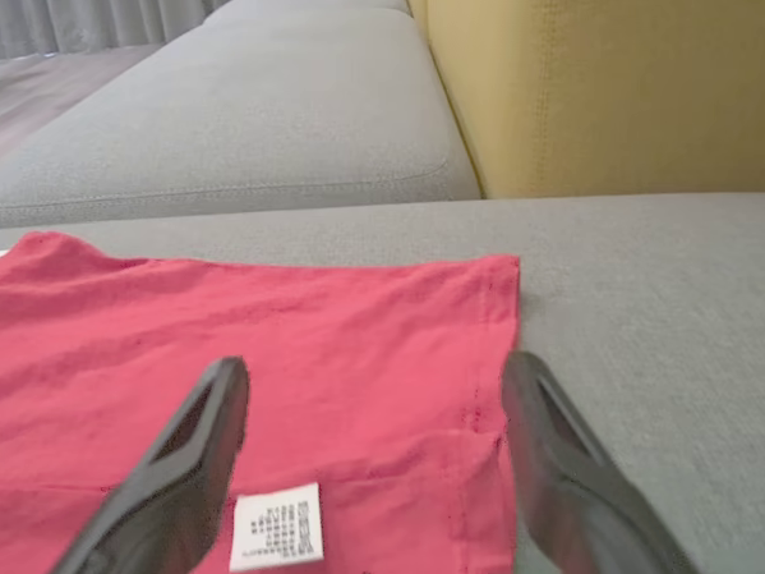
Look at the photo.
How much is the width of the label at (275, 528)?
It measures about 2.6 cm.

